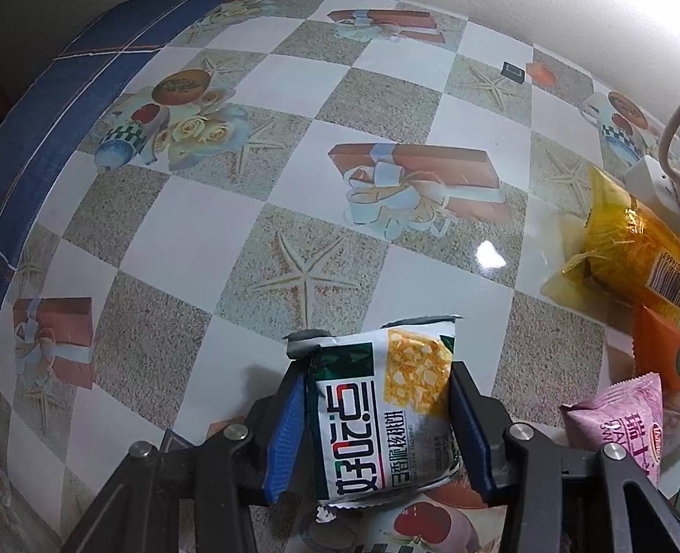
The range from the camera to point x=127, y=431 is 12.4 centimetres.
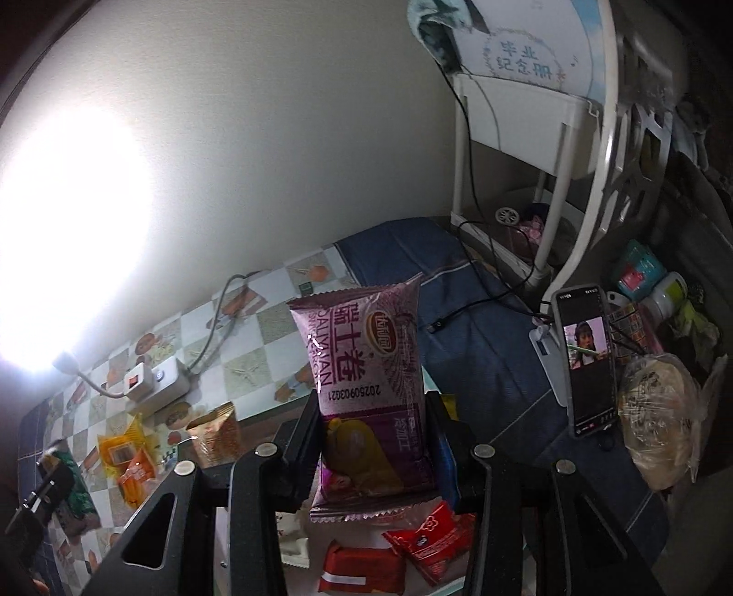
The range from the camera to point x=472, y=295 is 36.6 centimetres.
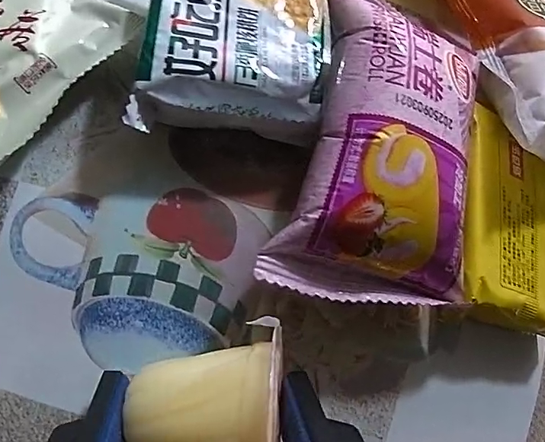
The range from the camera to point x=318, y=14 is 13.7 centimetres.
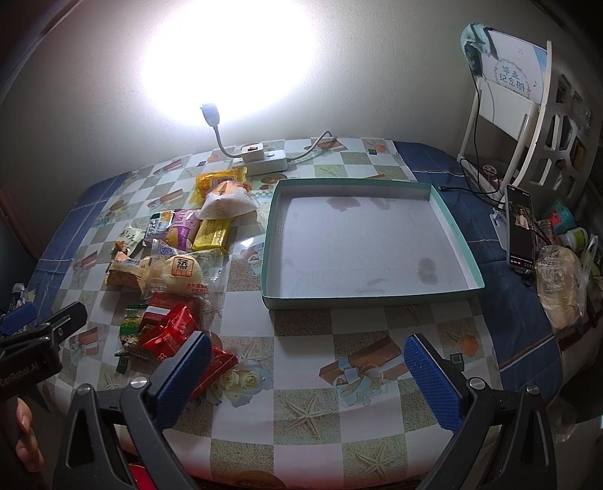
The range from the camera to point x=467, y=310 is 25.5 centimetres.
